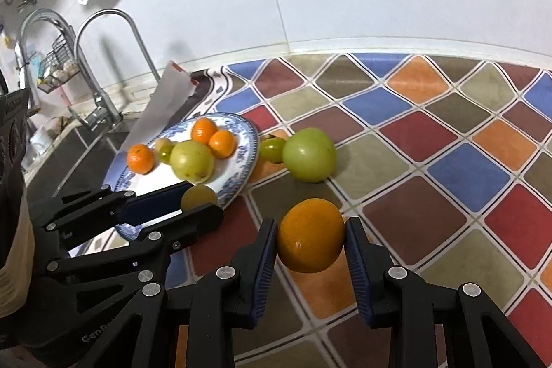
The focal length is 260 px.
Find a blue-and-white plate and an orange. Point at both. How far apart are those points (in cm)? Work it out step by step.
Blue-and-white plate: at (230, 174), depth ≈ 26.4 cm
Orange: at (310, 234), depth ≈ 10.9 cm
Difference in the image plane ≈ 8.8 cm
Depth difference = 26.4 - 10.9 = 15.5 cm
Straight-line distance = √(difference in the image plane² + depth difference²) = √(8.8² + 15.5²) = 17.8 cm
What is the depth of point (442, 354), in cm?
11.4
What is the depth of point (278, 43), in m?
0.395
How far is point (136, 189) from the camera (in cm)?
28.4
